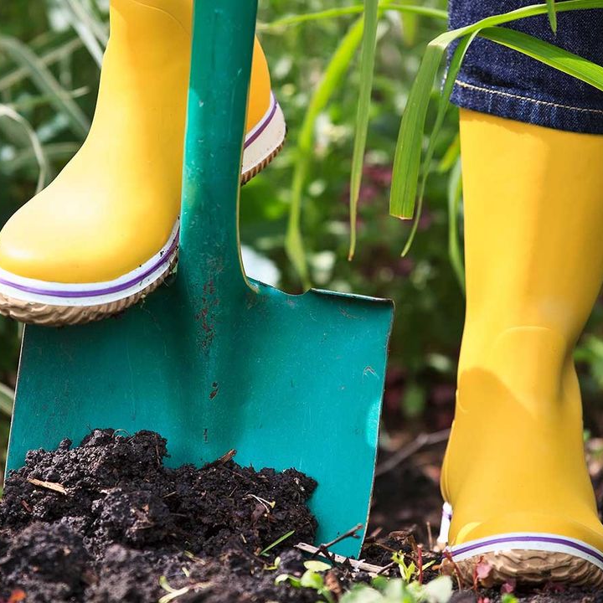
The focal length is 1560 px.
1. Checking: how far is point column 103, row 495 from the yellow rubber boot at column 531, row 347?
0.282 metres
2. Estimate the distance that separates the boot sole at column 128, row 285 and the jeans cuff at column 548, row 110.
0.280 metres
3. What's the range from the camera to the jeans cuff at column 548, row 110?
0.953 metres
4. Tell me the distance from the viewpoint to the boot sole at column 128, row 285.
0.976 metres
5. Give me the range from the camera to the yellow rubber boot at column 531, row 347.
0.981 metres
